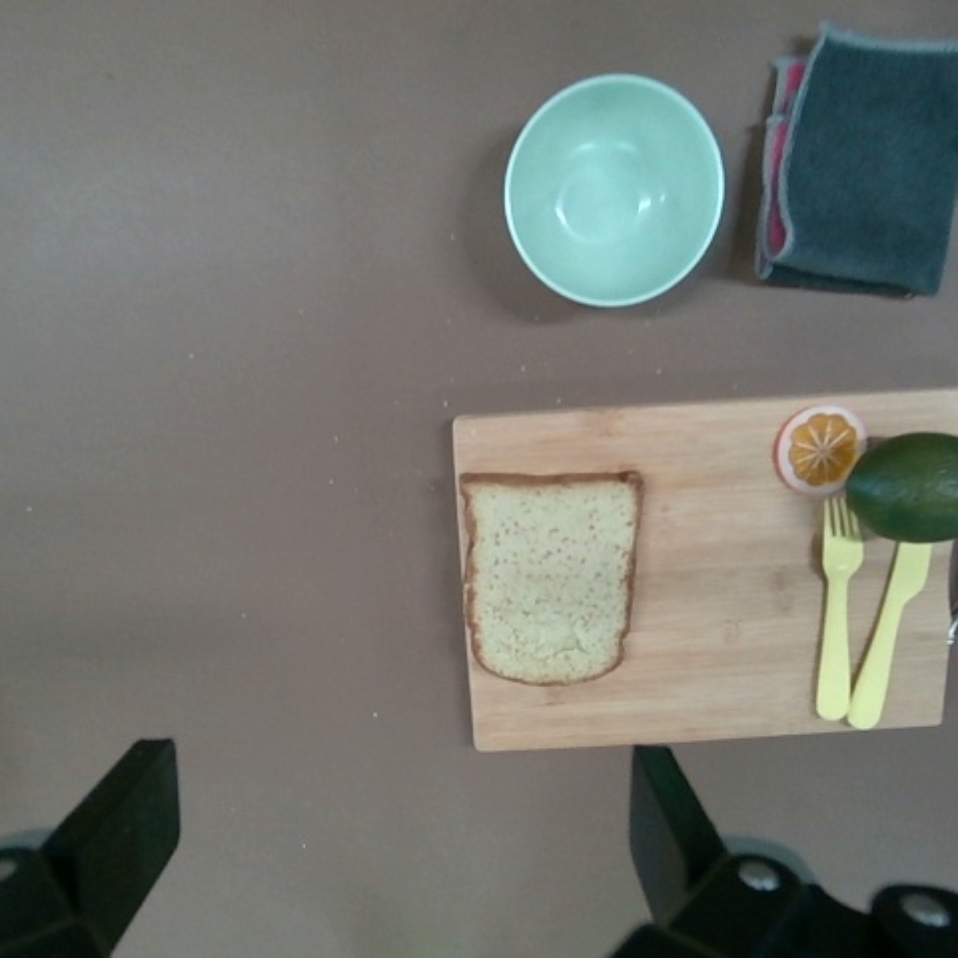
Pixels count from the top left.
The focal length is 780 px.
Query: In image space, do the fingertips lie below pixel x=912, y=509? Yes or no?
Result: Yes.
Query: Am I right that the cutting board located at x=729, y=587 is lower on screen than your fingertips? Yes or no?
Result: No.
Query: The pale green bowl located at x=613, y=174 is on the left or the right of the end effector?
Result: Should be right.
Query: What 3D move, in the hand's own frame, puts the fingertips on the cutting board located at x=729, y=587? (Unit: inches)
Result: Go 8 inches right, 2 inches down and 14 inches forward.
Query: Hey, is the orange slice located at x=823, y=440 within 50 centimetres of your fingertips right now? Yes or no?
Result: Yes
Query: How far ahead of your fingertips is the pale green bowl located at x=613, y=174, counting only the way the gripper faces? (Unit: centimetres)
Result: About 31 centimetres along the axis.
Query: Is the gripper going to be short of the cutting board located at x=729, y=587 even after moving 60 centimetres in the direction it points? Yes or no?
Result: No
